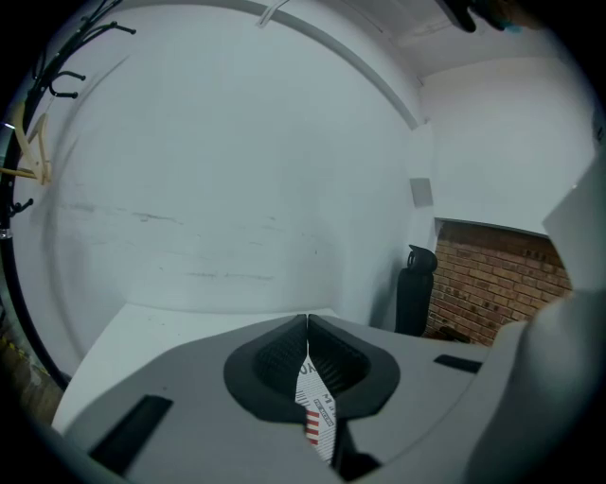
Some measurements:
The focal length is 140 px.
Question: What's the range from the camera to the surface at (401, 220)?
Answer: 85.9 centimeters.

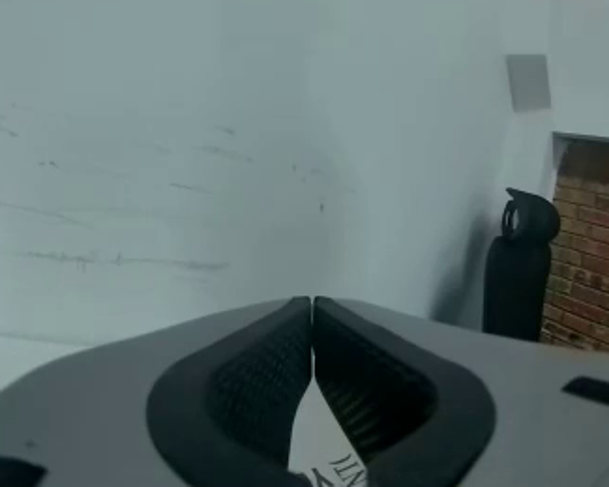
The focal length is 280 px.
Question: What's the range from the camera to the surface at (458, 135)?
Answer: 68.2 centimeters.

